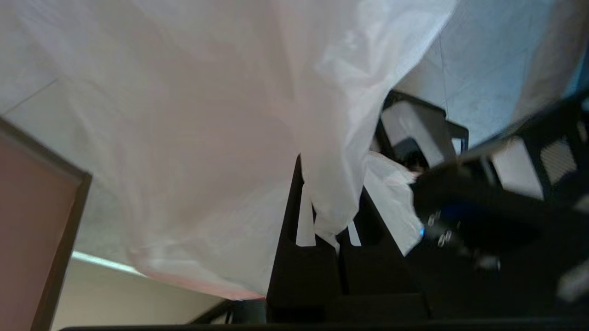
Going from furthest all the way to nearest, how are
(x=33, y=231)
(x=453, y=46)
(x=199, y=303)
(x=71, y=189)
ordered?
(x=199, y=303)
(x=453, y=46)
(x=71, y=189)
(x=33, y=231)

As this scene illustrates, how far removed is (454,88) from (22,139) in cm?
104.7

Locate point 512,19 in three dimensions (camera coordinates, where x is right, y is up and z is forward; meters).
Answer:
(0.589, 0.404, 0.799)

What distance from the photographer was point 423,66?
0.803 m

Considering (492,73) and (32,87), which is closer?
(32,87)

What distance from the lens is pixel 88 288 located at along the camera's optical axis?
746 millimetres

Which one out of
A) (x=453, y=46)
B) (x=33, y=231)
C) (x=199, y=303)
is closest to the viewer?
(x=33, y=231)

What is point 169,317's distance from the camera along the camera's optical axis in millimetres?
902

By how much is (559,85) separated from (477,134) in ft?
1.031

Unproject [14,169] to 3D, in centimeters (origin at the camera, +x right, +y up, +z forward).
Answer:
(-50.4, -0.1, 53.8)

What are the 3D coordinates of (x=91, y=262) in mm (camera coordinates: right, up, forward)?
(-523, -240, 769)

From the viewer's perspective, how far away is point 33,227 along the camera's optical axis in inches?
19.54

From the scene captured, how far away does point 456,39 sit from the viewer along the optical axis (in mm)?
775

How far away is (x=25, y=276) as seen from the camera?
0.436m

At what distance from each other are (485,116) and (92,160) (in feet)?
3.699

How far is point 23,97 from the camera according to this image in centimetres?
53.7

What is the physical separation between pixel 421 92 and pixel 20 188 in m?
0.933

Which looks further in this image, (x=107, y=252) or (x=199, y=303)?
(x=199, y=303)

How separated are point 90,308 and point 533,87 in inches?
56.87

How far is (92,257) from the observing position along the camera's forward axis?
771mm

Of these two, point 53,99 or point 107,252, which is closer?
point 53,99

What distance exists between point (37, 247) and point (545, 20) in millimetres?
1298

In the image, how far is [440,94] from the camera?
0.861 metres
